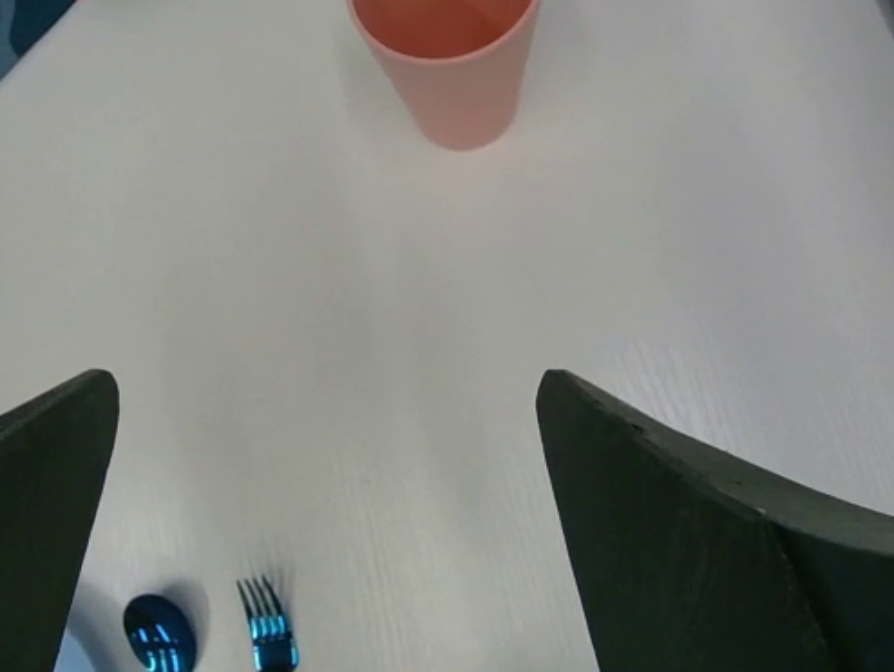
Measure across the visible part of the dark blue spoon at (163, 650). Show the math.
Real size ≈ 3.1 cm
Edges: (145, 665), (192, 628)
Size in pixels = √((192 − 145)² + (665 − 628)²) = 60 px
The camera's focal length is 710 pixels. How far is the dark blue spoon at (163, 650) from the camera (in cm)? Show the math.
Distance = focal length × real size / size in pixels = 710 × 3.1 / 60 = 36.7 cm
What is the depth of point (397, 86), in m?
0.346
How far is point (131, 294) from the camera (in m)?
0.448
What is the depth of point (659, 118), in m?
0.395
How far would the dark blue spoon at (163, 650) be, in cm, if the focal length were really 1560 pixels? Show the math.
Distance = focal length × real size / size in pixels = 1560 × 3.1 / 60 = 80.6 cm
